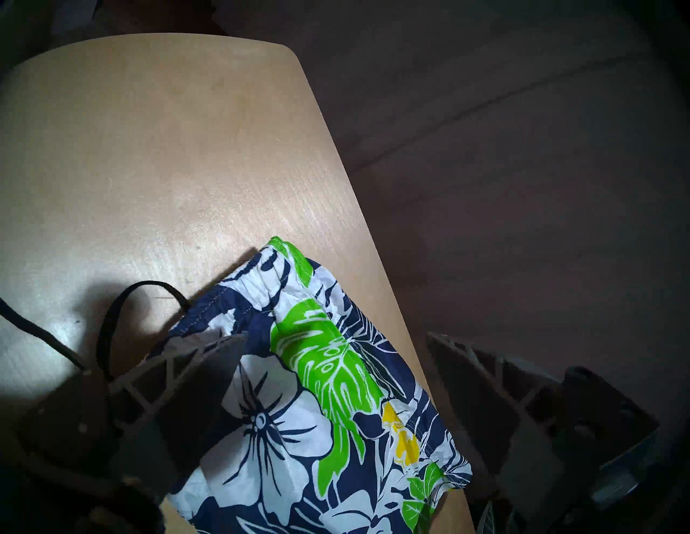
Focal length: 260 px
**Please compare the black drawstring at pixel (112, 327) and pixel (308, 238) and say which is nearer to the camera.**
the black drawstring at pixel (112, 327)

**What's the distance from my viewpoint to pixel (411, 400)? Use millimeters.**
roughly 280 mm

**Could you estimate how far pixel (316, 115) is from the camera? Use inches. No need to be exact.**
roughly 12 in

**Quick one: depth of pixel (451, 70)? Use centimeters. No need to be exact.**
roughly 60 cm

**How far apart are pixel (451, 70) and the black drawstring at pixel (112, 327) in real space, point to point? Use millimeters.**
roughly 821 mm

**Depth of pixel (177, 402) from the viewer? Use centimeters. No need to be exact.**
roughly 7 cm

